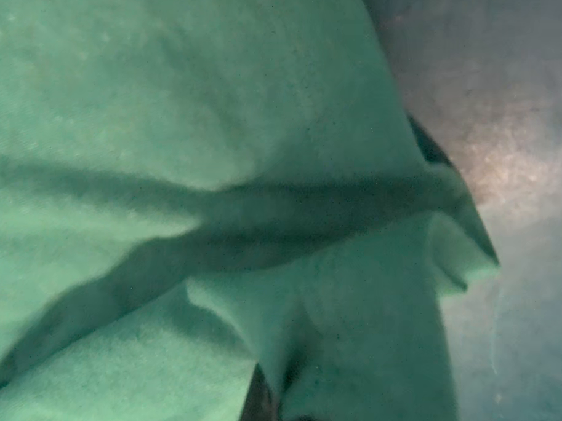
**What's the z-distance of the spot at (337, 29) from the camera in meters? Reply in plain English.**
The spot at (337, 29) has a depth from the camera of 0.098 metres.

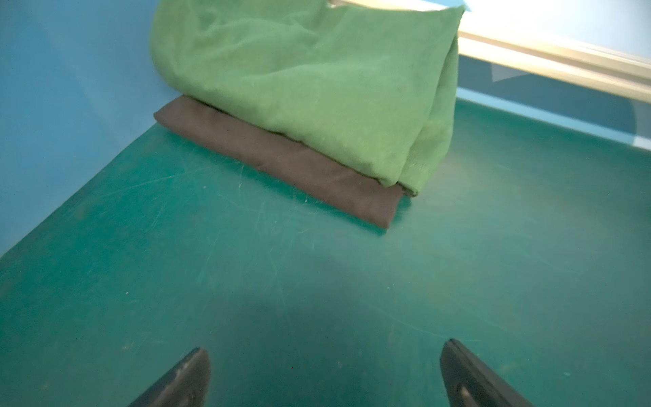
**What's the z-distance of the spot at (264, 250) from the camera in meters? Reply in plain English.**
The spot at (264, 250) has a depth from the camera of 0.174 metres.

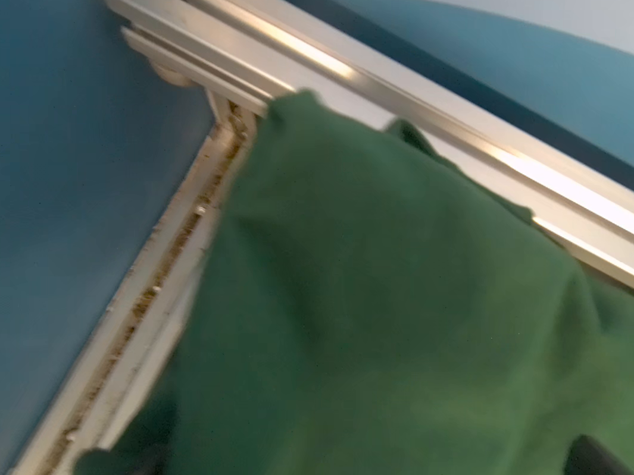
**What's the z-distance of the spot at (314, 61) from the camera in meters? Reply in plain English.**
The spot at (314, 61) has a depth from the camera of 0.141 metres.

